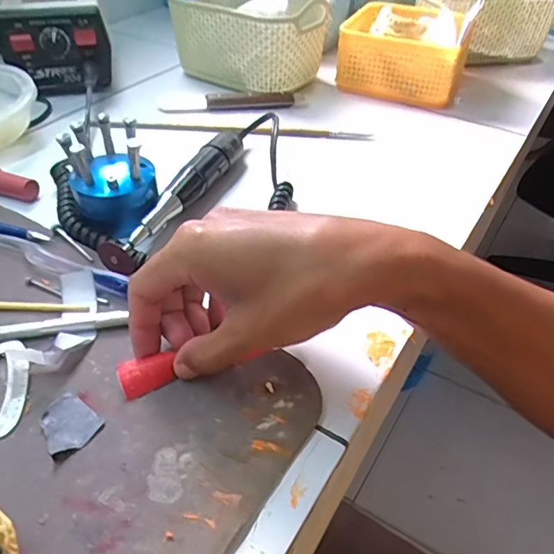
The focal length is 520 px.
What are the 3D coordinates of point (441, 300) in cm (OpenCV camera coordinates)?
(7.5, 1.1, 23.8)

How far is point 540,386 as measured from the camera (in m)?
0.266

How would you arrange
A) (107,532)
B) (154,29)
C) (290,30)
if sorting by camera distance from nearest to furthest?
1. (107,532)
2. (290,30)
3. (154,29)

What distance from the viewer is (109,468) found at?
240mm

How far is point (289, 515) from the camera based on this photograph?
0.229 metres

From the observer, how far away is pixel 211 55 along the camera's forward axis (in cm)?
55.9

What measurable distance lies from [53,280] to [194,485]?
16.8cm

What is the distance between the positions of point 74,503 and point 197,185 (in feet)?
0.768

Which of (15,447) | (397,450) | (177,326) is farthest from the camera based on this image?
(397,450)

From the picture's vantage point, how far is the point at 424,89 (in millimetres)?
545

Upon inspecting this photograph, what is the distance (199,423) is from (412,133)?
1.396ft

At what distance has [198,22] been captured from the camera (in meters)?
0.543

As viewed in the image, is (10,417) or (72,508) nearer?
(72,508)

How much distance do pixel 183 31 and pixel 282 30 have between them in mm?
126

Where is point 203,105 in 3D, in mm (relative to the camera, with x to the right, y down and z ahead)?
(-75, -175, 531)

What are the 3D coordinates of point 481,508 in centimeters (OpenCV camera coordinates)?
(39.4, 44.5, 100.2)

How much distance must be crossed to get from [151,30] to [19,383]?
660 mm

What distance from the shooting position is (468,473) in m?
1.039

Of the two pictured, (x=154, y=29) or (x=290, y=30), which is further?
(x=154, y=29)

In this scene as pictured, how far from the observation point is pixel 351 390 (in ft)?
0.921

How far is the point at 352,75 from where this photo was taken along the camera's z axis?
22.24 inches
